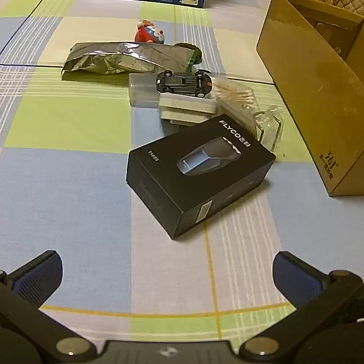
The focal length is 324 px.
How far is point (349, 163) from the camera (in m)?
0.323
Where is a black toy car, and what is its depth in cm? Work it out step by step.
Position in the image: (184, 81)
Endpoints: (156, 83), (212, 83)
Span in the image = 212 - 156 = 56 px
Physical span: about 6.7 cm
Depth = focal length * physical span / span in the image = 324 * 6.7 / 56 = 38.8 cm
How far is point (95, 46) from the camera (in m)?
0.402
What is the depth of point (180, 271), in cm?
27.3
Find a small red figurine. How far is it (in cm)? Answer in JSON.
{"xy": [149, 32], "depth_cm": 45.2}
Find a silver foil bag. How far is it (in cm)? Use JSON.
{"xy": [125, 60], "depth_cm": 39.1}
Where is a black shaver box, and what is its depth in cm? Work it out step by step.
Position in the image: (199, 176)
Endpoints: (177, 131), (225, 207)
Span in the image = sqrt((225 - 177)^2 + (207 - 131)^2) = 90 px
Physical span: about 8.7 cm
Depth = focal length * physical span / span in the image = 324 * 8.7 / 90 = 31.3 cm
